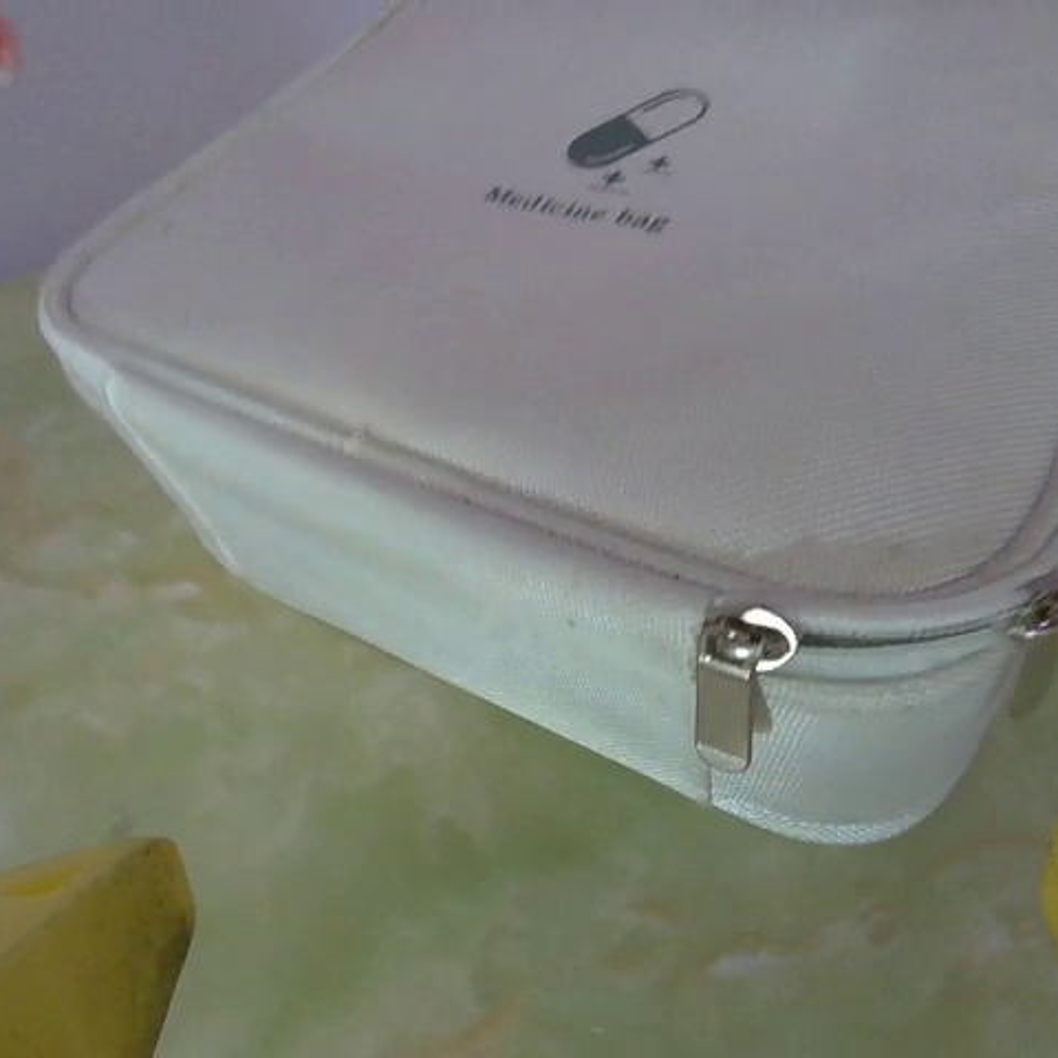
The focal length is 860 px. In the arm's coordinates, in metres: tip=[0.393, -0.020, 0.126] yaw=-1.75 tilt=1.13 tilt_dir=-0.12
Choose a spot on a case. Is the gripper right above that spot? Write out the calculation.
Case: at (666, 364)
Going straight down, the gripper lands at: (685, 1044)
Error right in the picture ~ 0.011 m (measured parallel to the ground, though from here the point appears left of the landing spot)
Error up in the picture ~ 0.105 m
Picture right, in the arm's axes = (cos(yaw), sin(yaw)) = (cos(-1.75), sin(-1.75)) = (-0.178, -0.984)
Picture up, in the arm's axes = (-sin(yaw), cos(yaw)) = (0.984, -0.178)
Move = error right * picture right + error up * picture up = 0.011 * (-0.178, -0.984) + 0.105 * (0.984, -0.178) = (0.101, -0.030) m
Target = tip + move = (0.393, -0.020) + (0.101, -0.030) = (0.494, -0.050) m
Distance to move = sqrt(0.101**2 + (-0.030)**2) = 0.105 m
Lined up (within 0.02 m)? 0.105 >= 0.02, so no
